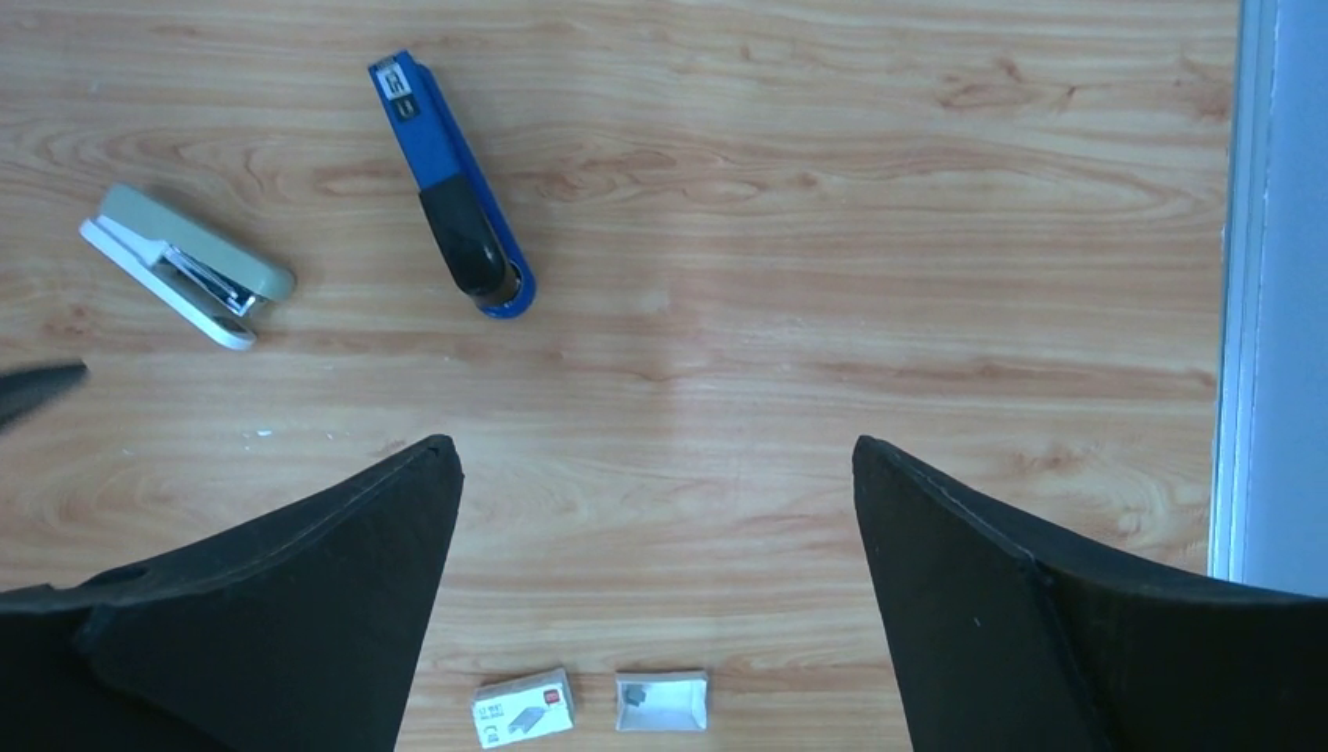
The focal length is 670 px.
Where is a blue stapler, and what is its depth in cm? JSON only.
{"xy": [472, 234], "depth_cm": 33.6}
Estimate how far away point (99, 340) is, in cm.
38.7
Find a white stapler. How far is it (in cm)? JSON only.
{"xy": [201, 273], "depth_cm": 36.7}
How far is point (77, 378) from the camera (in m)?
0.20
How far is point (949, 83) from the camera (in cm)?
40.3
